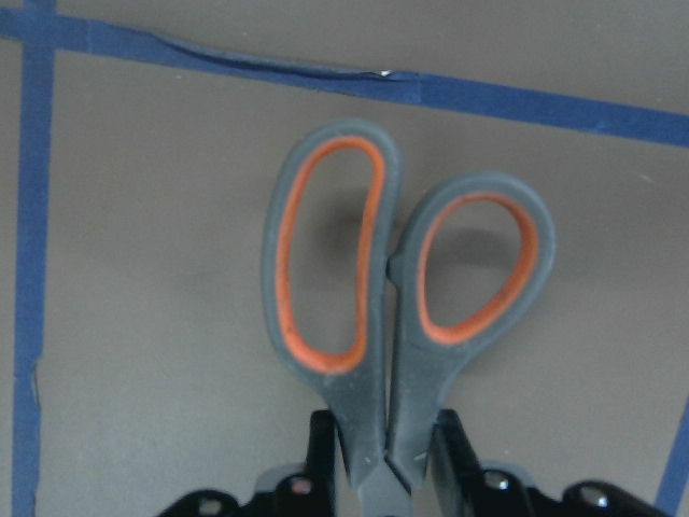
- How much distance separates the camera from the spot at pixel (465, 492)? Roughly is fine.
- about 12 cm
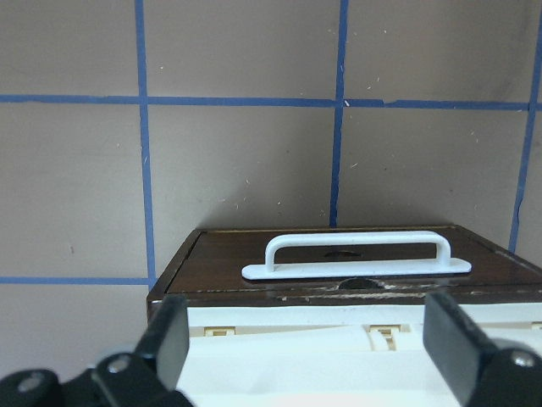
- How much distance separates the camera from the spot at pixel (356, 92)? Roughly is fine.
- about 48 cm
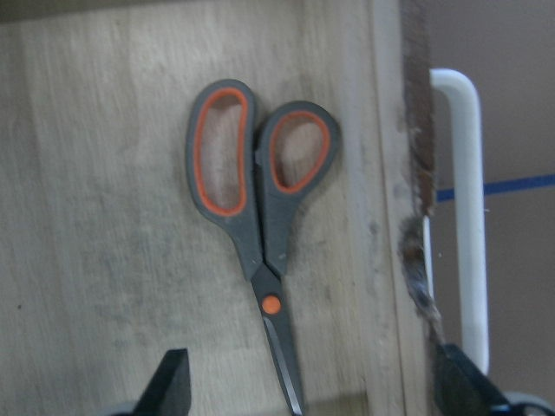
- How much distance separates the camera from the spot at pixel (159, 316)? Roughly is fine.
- about 22 cm
